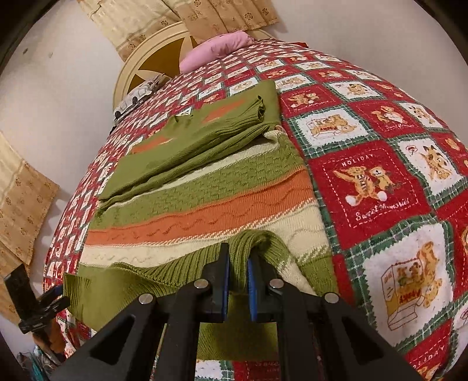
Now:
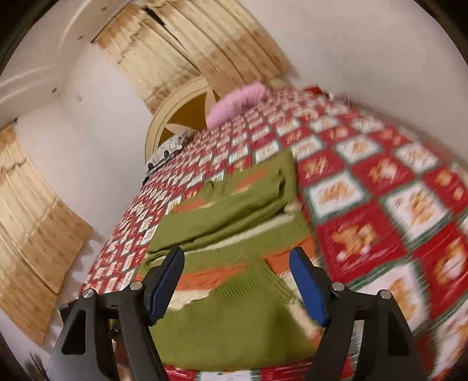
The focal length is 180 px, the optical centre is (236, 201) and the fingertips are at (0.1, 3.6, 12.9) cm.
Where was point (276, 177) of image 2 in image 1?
[254, 103]
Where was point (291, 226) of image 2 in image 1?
[274, 155]
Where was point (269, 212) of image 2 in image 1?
[244, 139]
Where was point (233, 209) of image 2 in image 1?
[197, 139]
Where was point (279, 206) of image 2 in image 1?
[258, 131]
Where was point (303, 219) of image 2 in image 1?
[292, 148]
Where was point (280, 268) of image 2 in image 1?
[258, 213]
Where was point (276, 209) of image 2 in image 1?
[254, 135]
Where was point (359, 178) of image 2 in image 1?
[360, 115]
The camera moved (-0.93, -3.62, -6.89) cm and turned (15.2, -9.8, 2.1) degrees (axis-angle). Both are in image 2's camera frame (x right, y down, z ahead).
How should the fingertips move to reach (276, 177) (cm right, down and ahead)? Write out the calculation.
Match in image 1: (254, 103)
Lens distortion: too large to triangulate
Depth by eye: about 33.5 cm
Right of the camera: about 7.7 cm
Down from the camera: about -4.5 cm
From the fingertips = (right, down, depth) - fingertips = (7.7, -4.5, 33.5) - (0.1, 3.6, 12.9) = (7.6, -8.1, 20.6) cm
Would closing now pinch that exact spot? no
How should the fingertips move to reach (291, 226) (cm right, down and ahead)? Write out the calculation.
Match in image 1: (274, 155)
Lens distortion: too large to triangulate
Depth by eye: about 23.3 cm
Right of the camera: about 7.5 cm
Down from the camera: about 3.4 cm
From the fingertips = (right, down, depth) - fingertips = (7.5, 3.4, 23.3) - (0.1, 3.6, 12.9) = (7.4, -0.2, 10.4) cm
Would closing now pinch that exact spot? no
